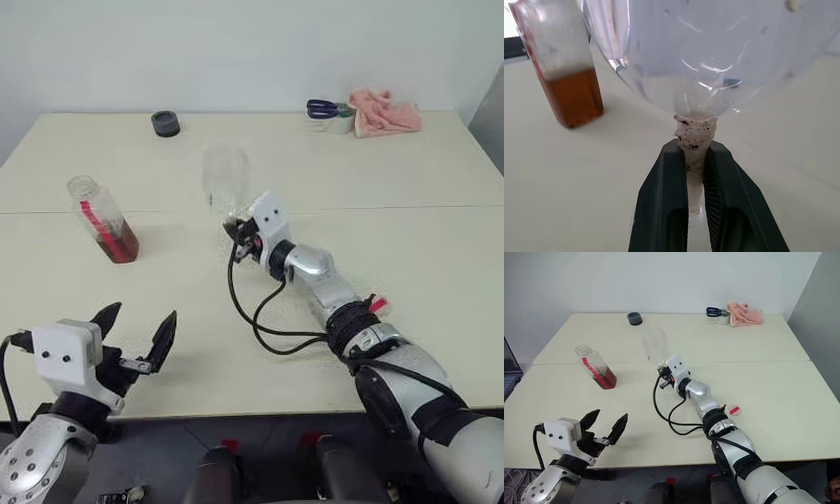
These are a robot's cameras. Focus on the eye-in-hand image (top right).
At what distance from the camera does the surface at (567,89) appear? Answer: About 228 mm
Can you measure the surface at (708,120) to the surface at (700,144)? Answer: About 10 mm
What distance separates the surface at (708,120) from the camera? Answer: About 75 mm
